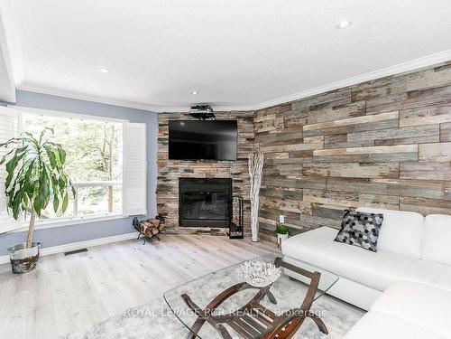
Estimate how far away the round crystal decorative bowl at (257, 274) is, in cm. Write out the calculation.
Edge pixels: (239, 267), (279, 276)
True span ≈ 34.2 cm
Span in the image = √((279 − 239)² + (276 − 267)²) = 41 px
Focal length ≈ 240 px
Distance = focal length × true span ÷ span in the image = 240 × 34.2 ÷ 41 = 200.2 cm
